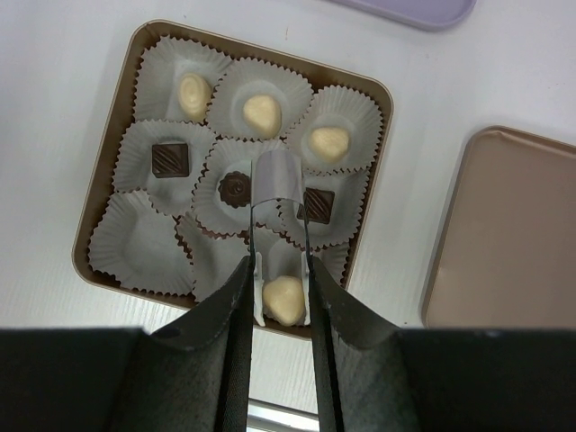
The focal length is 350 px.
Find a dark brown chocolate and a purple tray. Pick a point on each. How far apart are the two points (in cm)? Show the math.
Dark brown chocolate: pixel (171, 162), depth ≈ 27.1 cm
Purple tray: pixel (433, 15), depth ≈ 29.3 cm
Offset in the image plane ≈ 24.8 cm
Depth offset = 29.3 − 27.1 = 2.2 cm
Straight-line distance = √(offset in the image plane² + depth offset²) = √(24.8² + 2.2²) = 24.9 cm
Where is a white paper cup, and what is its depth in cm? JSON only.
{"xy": [175, 58], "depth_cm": 27.3}
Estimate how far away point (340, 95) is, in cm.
26.4
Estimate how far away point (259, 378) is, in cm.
28.9
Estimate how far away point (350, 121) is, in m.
0.279
